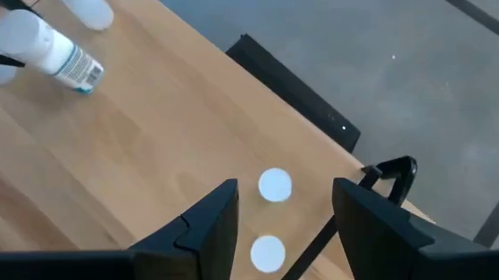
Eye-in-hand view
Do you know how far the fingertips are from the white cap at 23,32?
The gap is 25.7 cm.
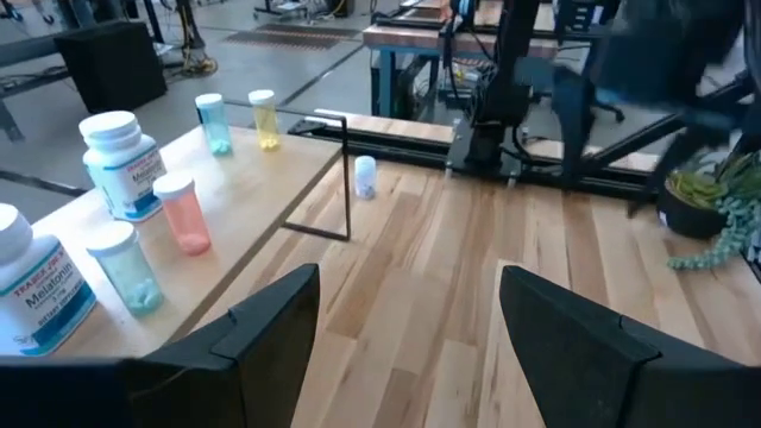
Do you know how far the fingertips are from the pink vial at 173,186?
The gap is 22.7 cm.
